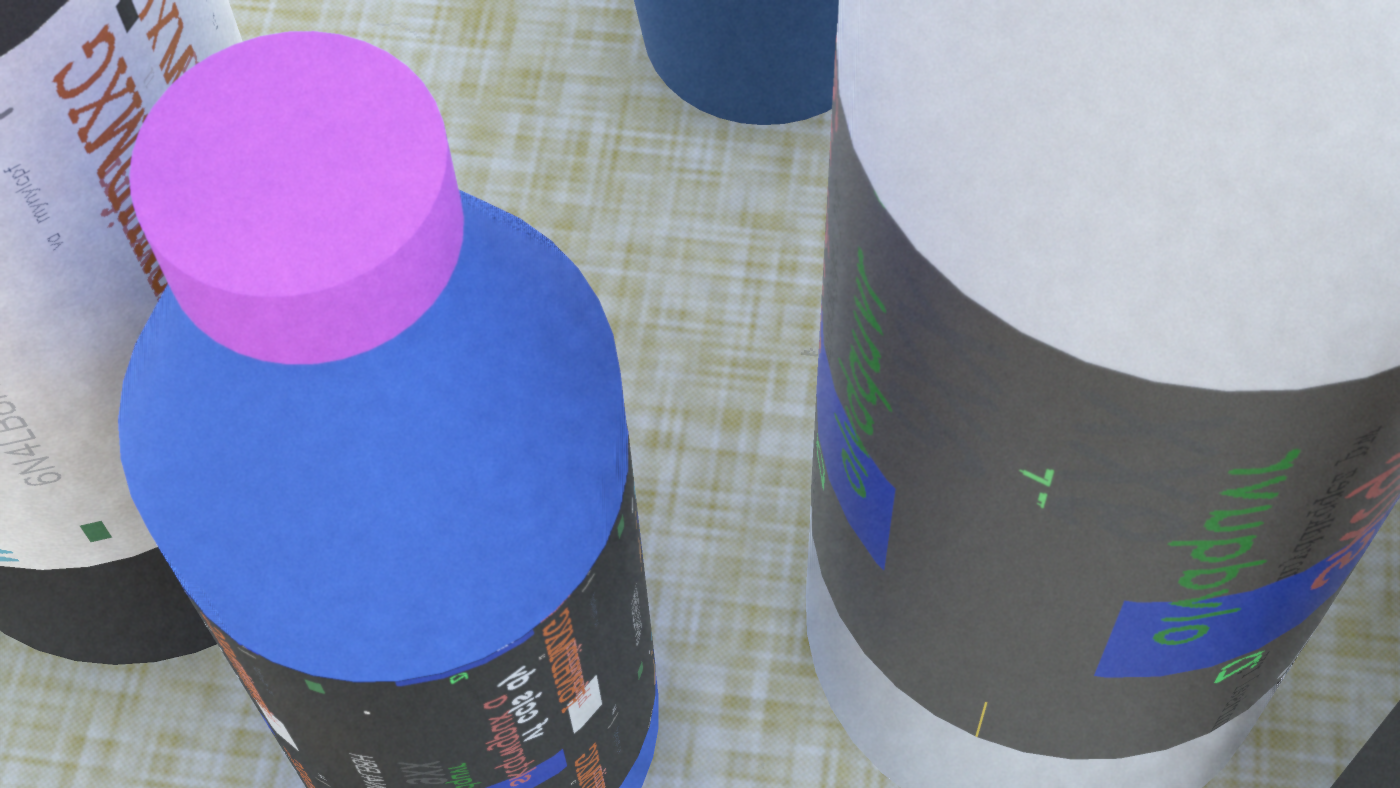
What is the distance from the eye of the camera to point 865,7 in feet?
0.63

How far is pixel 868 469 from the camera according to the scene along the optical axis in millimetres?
259

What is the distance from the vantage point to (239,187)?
20.2cm

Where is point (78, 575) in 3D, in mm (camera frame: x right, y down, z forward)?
(-92, 27, 317)

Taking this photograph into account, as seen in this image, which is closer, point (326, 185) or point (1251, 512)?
point (326, 185)

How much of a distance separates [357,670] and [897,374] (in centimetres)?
7.0

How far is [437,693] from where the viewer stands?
25.2 centimetres

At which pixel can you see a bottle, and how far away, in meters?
(383, 436), 0.218 meters

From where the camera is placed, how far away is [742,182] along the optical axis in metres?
0.39

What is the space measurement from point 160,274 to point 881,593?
0.10 m

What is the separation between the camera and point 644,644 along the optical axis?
30.4 centimetres

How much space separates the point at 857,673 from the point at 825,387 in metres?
0.06

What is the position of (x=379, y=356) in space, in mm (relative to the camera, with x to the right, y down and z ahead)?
(-32, -4, 213)

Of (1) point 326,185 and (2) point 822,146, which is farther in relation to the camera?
(2) point 822,146

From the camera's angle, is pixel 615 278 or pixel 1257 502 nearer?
pixel 1257 502

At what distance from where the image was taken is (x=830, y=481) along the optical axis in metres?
0.28

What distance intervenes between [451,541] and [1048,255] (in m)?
0.07

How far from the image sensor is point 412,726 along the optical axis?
26.1cm
